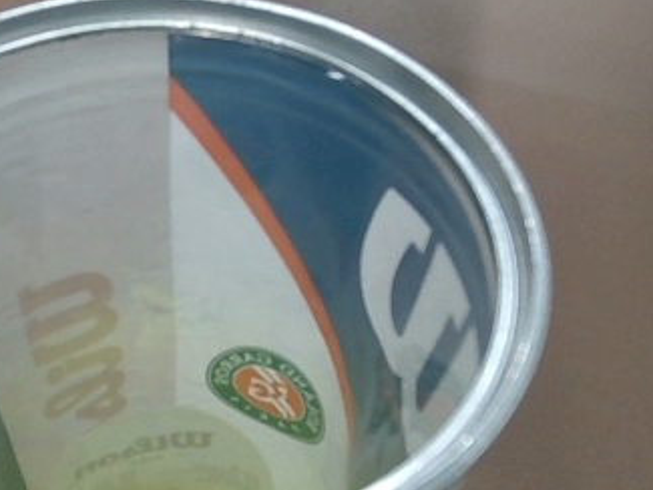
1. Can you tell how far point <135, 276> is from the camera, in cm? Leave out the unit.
15.4
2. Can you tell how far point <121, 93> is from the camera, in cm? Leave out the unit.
13.1
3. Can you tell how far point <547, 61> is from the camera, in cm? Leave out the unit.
45.1
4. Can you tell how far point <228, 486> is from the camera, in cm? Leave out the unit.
20.2
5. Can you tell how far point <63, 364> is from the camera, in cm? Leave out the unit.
15.9
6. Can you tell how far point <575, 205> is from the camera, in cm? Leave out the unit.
38.1
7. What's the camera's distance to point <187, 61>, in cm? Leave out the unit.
12.9
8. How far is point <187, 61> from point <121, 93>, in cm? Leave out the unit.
1.3
